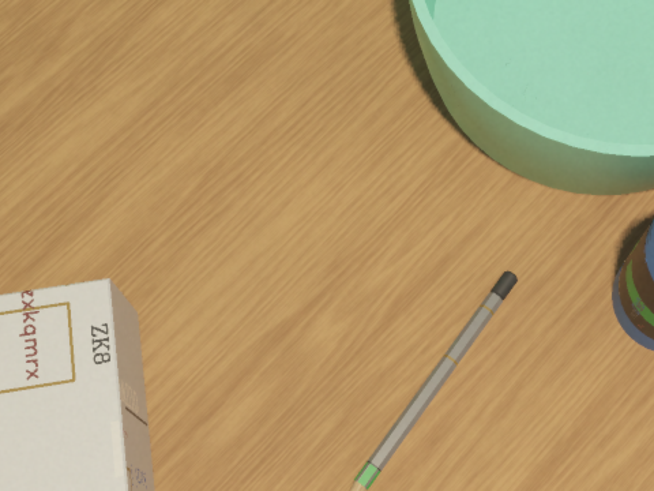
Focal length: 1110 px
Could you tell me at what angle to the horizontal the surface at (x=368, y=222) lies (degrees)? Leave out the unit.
0

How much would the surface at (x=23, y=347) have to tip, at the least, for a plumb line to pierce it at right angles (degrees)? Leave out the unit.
0

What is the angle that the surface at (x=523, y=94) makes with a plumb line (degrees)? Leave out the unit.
90

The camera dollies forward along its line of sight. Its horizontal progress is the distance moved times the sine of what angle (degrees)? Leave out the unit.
19

